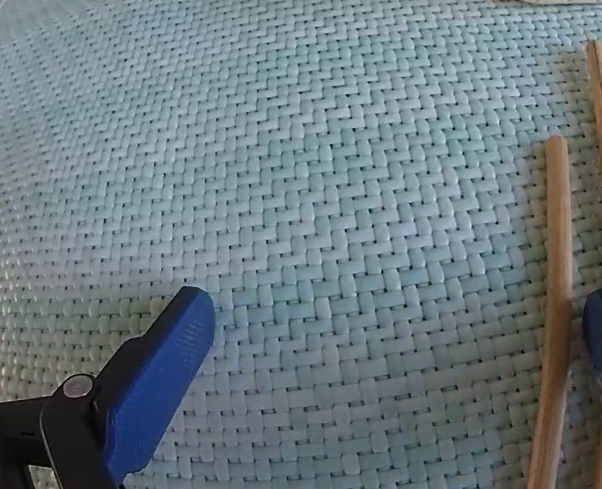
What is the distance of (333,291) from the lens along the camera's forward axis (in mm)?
119

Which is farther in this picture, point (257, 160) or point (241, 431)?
point (257, 160)

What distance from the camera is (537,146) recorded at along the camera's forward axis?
12.0cm

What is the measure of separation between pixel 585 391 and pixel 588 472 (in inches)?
0.92

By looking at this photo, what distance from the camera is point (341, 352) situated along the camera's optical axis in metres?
0.11

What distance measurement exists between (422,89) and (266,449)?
0.12 m

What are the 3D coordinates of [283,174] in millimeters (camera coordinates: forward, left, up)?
(134, 5, 21)

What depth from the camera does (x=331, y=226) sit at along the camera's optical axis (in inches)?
4.93

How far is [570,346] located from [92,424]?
112 millimetres

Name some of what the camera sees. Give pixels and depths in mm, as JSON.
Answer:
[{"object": "woven mat", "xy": [255, 122], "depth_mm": 143}]

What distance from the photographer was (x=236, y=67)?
155mm

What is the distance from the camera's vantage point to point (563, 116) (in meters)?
0.12

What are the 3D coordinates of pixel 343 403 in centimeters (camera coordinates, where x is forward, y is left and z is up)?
(10.8, -0.9, -4.1)

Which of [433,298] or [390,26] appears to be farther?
[390,26]

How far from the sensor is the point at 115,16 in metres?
0.18

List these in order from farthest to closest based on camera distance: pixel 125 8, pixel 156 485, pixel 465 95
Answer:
1. pixel 125 8
2. pixel 465 95
3. pixel 156 485

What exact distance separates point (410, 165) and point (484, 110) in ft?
0.11

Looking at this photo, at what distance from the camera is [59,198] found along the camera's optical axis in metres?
0.15
